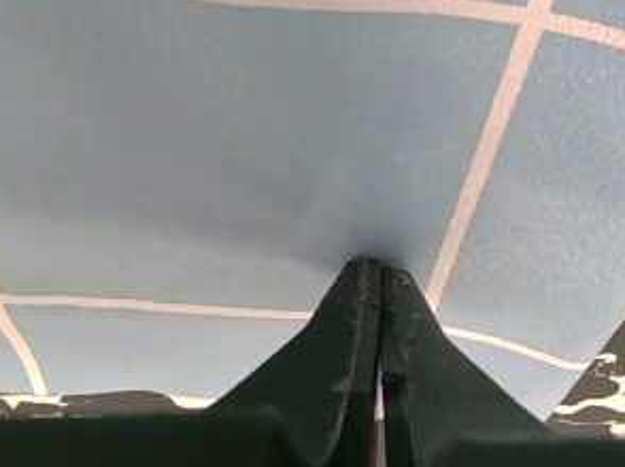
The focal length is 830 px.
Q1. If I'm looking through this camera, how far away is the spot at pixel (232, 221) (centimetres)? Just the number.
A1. 13.9

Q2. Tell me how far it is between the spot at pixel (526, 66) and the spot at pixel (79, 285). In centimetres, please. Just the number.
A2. 9.6

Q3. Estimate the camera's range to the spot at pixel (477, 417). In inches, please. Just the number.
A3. 3.1

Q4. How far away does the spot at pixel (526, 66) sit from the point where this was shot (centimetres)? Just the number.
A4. 10.5

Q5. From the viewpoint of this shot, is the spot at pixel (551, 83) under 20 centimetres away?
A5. yes

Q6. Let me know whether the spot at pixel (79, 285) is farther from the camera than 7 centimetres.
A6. yes

